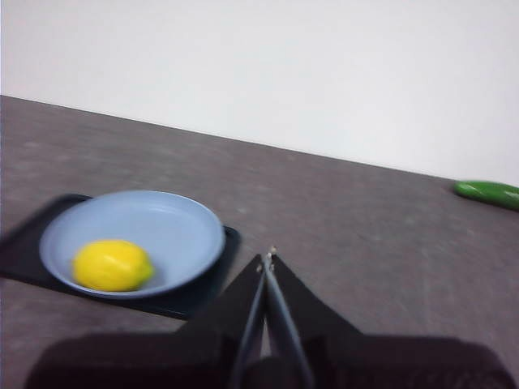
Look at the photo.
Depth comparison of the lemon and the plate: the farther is the plate.
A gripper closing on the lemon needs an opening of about 5.0 cm.
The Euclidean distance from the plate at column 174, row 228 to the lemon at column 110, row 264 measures 13.7 cm.
